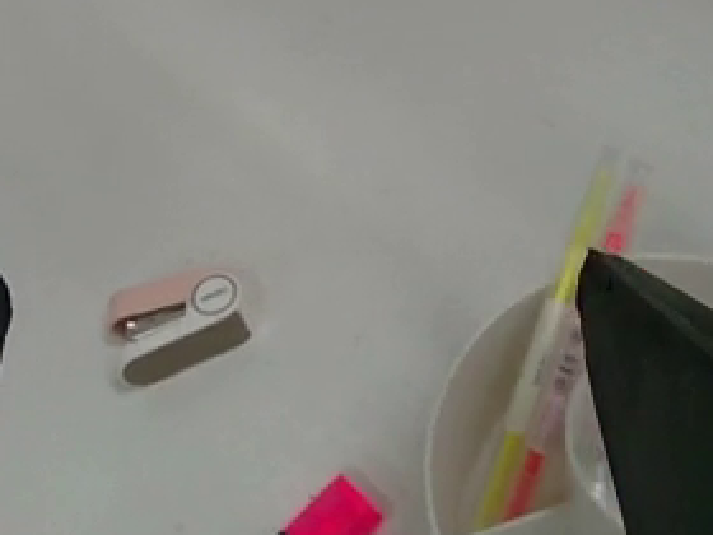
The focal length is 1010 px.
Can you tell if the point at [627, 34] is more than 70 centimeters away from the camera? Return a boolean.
False

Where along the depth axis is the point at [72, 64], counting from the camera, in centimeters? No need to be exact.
58 centimeters

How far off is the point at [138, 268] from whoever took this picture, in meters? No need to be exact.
0.49 meters

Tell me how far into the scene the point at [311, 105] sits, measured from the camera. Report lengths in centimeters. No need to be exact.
53 centimeters

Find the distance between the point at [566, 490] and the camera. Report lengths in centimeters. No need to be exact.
30 centimeters

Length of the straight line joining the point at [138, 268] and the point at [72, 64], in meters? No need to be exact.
0.16 meters

